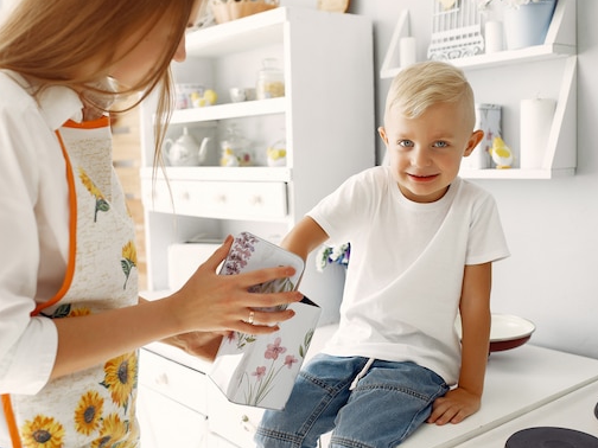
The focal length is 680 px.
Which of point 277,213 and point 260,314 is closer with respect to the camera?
point 260,314

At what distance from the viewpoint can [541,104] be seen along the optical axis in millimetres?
1600

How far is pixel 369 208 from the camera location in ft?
4.65

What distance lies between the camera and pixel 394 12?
78.4 inches

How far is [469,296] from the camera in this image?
4.38 ft

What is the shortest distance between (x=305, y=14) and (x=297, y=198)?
0.52 m

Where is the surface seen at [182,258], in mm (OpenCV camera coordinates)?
(-423, 127, 2455)

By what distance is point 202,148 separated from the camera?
2.48 meters

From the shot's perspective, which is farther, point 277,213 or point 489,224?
point 277,213

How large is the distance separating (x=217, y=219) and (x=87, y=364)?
6.60 ft

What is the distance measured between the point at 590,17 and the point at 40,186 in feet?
4.34

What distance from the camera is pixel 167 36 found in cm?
80

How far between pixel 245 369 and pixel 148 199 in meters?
1.57

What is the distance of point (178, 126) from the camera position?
2527 mm

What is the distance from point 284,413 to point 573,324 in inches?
32.4

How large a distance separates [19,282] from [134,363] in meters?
0.27

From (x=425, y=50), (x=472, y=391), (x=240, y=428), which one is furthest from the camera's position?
(x=425, y=50)

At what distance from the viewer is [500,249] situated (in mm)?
1320

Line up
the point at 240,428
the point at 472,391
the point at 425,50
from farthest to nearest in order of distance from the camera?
the point at 425,50 → the point at 240,428 → the point at 472,391

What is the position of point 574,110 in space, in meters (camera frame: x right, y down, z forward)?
(0.64, -0.26, 1.59)

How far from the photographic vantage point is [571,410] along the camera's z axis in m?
1.29

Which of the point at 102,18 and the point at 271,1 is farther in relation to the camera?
the point at 271,1

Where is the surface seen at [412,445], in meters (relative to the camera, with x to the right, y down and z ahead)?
(0.19, 0.38, 1.15)
